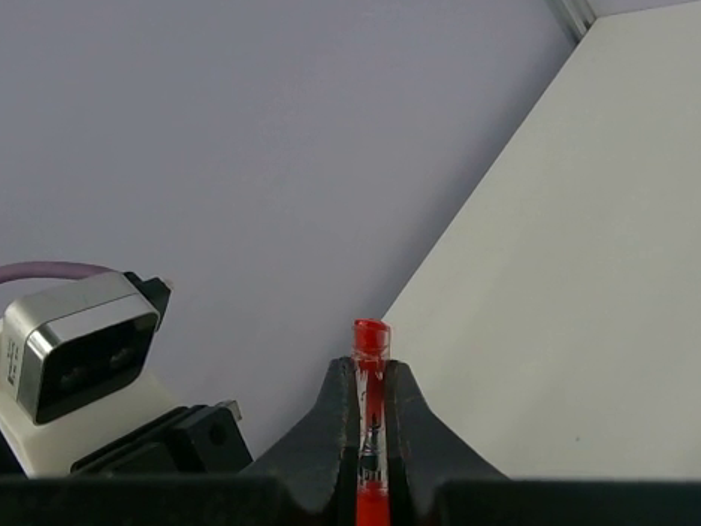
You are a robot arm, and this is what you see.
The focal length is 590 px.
how far the spot at pixel (5, 257) from the spot at pixel (661, 398)
Use centimeters. Number only. 55.9
From where this photo was taken, how far away is the spot at pixel (661, 398) (centimeters)? Number only. 40.8
Depth estimate for the spot at pixel (646, 453), please. Use centimeters. Number only. 39.3
Which is closer to the camera if you compare the spot at pixel (420, 45) and the spot at pixel (673, 450)? spot at pixel (673, 450)
What distance is the spot at pixel (5, 257) from the camera at (centimeters)? Number only. 53.6
